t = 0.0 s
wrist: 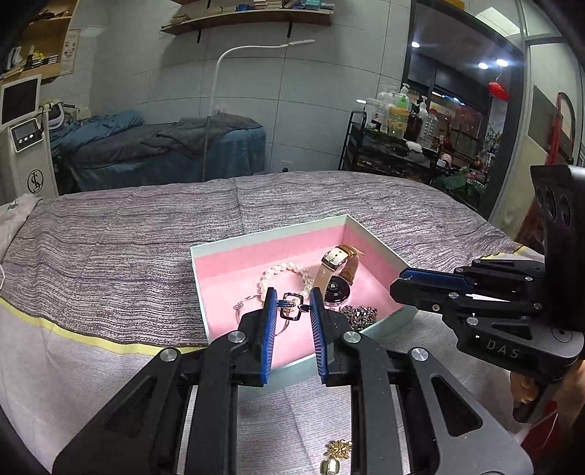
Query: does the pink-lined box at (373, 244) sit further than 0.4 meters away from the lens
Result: no
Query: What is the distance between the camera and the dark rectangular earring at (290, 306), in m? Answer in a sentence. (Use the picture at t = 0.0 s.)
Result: That's 0.122 meters.
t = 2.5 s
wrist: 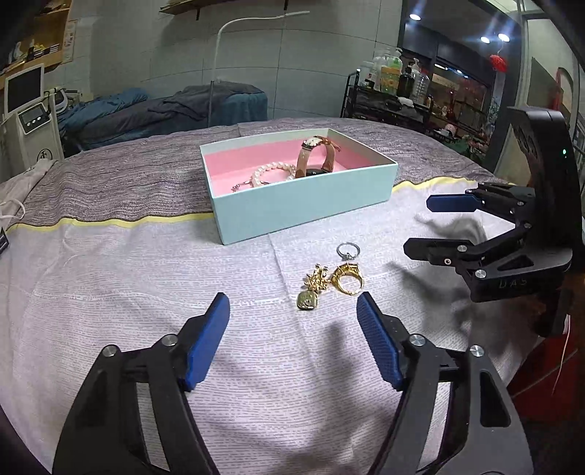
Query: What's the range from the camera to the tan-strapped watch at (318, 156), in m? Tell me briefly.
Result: Somewhere near 0.343 meters.
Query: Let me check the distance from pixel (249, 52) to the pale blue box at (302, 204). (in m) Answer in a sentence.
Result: My estimate is 1.554 meters.
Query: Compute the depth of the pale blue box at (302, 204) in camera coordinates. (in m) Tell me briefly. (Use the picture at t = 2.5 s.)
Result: About 0.200 meters.
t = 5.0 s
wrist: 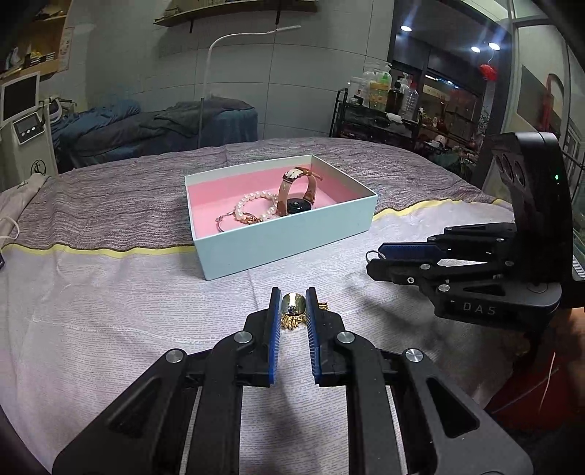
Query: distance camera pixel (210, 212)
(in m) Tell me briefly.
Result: 0.286 meters, roughly.
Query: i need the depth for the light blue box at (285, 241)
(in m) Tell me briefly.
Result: Looks like 0.212 meters.
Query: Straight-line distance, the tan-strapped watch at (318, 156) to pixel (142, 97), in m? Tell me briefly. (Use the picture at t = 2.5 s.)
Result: 1.924 meters or so.
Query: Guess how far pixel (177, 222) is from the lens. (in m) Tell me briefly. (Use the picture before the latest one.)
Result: 0.211 meters.
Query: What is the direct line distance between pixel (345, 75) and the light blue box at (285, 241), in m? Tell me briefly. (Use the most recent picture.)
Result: 1.414 meters or so.
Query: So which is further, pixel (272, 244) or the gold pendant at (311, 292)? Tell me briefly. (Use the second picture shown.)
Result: Probably pixel (272, 244).
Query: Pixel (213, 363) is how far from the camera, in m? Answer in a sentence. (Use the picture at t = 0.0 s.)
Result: Its depth is about 0.064 meters.
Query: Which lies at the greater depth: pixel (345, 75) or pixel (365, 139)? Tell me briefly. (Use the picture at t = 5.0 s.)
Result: Probably pixel (345, 75).
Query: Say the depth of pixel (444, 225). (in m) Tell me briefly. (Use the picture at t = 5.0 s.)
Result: Looks like 0.272 meters.
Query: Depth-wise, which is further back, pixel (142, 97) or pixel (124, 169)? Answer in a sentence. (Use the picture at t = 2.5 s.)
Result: My answer is pixel (142, 97).
